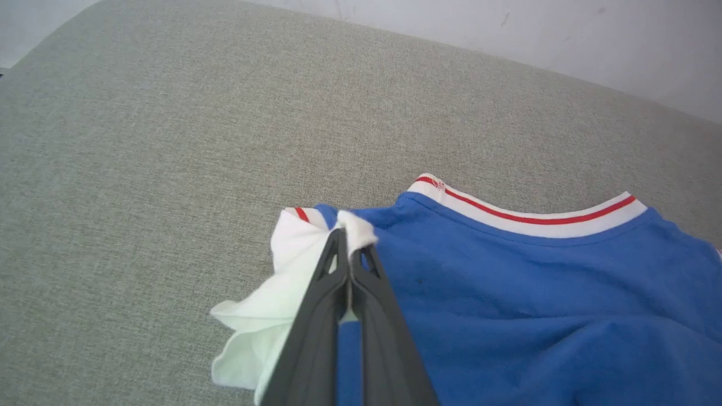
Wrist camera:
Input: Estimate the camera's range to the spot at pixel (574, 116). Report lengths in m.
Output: 0.281 m
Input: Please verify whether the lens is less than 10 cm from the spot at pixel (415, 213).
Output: No
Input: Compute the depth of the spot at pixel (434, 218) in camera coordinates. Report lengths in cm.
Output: 17.9 cm
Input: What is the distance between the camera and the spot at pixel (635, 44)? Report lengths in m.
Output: 0.399 m
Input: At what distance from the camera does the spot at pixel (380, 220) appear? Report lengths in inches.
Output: 6.7 in
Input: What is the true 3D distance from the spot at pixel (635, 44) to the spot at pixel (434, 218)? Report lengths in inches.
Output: 19.7 in
